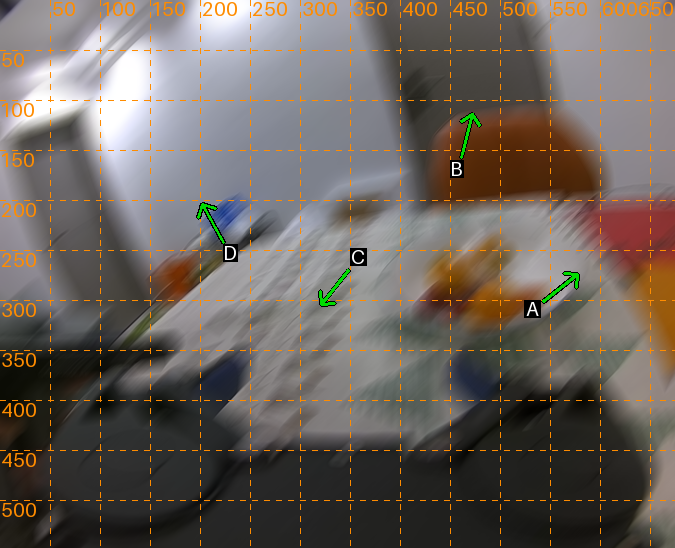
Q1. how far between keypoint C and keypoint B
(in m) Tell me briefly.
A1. About 1.519 m apart.

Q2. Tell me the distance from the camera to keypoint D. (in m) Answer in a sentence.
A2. I'd estimate 2.108 m.

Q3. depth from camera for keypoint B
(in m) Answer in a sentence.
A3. The depth is 1.398 m.

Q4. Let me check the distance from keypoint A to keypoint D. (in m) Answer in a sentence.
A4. It comes to 2.335 m.

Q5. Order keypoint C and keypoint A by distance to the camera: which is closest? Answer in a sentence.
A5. Keypoint A is nearer.

